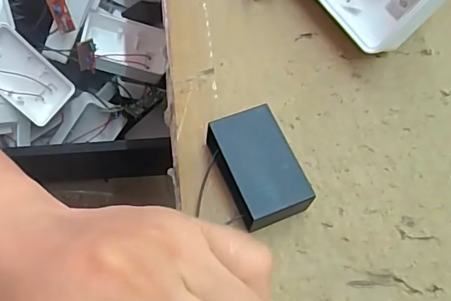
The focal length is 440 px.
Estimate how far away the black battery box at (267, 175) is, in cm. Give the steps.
Endpoints: (234, 113), (285, 218)
Physical size ≈ 5.1 cm
Apparent size = sqrt((285 - 234)^2 + (218 - 113)^2) = 117 px
Depth = focal length * physical size / apparent size = 440 * 5.1 / 117 = 19.2 cm
